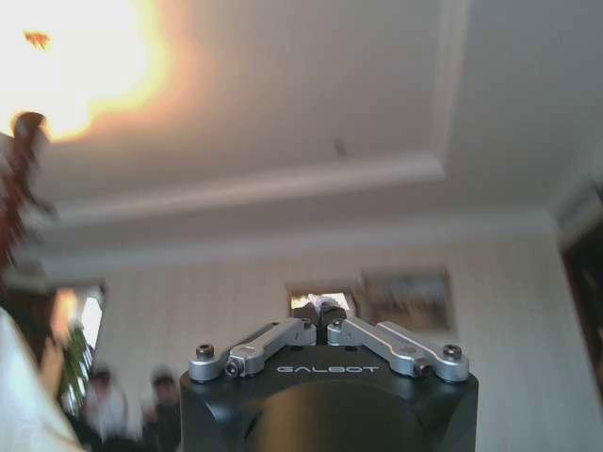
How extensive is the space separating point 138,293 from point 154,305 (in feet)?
0.96

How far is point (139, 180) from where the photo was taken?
10.485ft

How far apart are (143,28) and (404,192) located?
2230mm

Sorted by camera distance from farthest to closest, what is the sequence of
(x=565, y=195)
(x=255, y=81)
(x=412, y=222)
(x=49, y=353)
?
1. (x=49, y=353)
2. (x=412, y=222)
3. (x=565, y=195)
4. (x=255, y=81)

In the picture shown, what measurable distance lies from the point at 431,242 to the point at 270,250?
167.4 cm

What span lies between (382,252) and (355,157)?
49.13 inches

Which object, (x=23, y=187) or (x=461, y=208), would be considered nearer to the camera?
(x=23, y=187)

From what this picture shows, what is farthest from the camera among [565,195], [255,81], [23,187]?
[565,195]

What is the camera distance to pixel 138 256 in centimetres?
457.3

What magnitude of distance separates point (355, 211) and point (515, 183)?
4.390 feet

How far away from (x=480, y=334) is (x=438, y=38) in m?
2.53

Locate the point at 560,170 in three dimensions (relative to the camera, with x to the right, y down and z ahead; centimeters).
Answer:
(200.4, -44.5, 278.2)

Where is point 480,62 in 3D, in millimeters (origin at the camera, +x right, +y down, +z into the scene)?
(902, -822, 1801)

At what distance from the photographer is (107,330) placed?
4335 millimetres

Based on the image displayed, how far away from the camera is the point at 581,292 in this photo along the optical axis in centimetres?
299.9

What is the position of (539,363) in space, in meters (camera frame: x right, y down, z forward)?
(2.011, 1.121, 3.032)

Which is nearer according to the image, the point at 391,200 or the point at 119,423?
the point at 391,200

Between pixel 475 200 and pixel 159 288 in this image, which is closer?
pixel 475 200

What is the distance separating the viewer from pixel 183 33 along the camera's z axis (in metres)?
1.78

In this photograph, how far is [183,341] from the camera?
4.01 meters

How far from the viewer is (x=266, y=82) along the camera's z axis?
2094mm

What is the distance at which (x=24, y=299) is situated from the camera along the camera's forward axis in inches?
175.84

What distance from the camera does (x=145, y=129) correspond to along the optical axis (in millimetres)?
2515
